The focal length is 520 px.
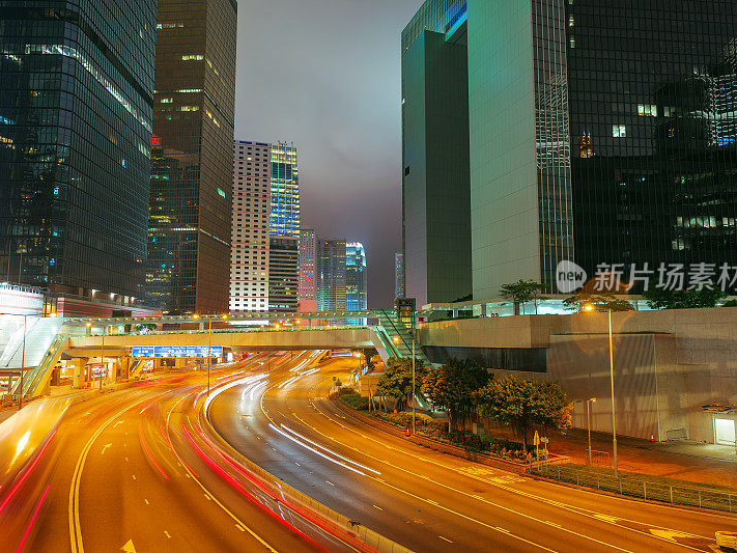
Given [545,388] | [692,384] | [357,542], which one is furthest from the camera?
[692,384]

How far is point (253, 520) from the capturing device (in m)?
24.6

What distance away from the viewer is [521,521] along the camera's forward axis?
80.7 ft

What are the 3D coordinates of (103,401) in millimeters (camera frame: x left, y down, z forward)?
(39425, 18548, 77134)

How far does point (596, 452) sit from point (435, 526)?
24.4 meters

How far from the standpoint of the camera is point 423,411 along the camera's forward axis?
65.2 m

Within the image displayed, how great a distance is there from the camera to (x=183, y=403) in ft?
244

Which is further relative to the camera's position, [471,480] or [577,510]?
[471,480]

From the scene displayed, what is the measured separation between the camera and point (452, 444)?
139 feet

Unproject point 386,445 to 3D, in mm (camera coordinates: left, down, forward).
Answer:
(-1549, 14755, 45075)

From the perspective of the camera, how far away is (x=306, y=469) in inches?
1404

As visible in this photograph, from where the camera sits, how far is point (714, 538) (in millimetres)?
22147

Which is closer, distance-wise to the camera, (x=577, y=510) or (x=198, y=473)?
(x=577, y=510)

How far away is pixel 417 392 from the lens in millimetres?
59836

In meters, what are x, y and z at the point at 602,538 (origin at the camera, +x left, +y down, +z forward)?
(-10.06, 11.28, 22.16)

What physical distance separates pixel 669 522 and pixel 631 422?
2661 centimetres

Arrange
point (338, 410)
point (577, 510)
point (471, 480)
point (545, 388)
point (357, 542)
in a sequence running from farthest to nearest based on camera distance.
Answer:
1. point (338, 410)
2. point (545, 388)
3. point (471, 480)
4. point (577, 510)
5. point (357, 542)

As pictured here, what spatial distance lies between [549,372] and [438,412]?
1544 centimetres

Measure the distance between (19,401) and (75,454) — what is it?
126ft

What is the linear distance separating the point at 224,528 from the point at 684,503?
2359 centimetres

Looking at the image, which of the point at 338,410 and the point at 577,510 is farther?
the point at 338,410

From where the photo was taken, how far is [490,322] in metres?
66.0

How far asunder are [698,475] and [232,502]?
30.4 meters
